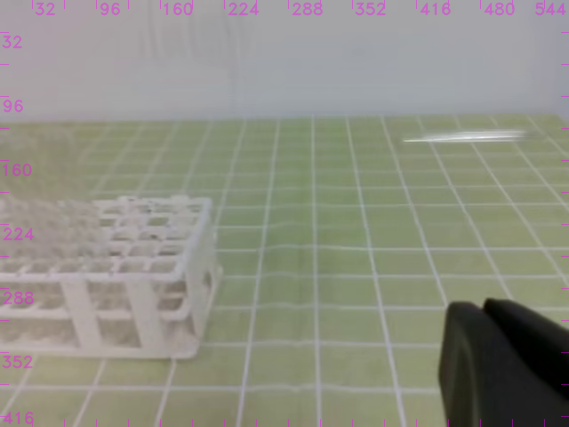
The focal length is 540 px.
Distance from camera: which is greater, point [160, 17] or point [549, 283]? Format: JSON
{"value": "point [160, 17]"}
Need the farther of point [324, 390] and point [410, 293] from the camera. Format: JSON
{"value": "point [410, 293]"}
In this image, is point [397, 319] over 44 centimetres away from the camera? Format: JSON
{"value": false}
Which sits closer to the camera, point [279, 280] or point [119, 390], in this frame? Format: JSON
{"value": "point [119, 390]"}
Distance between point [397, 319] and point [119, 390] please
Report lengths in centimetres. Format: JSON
{"value_cm": 17.4}
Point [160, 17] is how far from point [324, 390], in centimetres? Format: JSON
{"value_cm": 48.9}
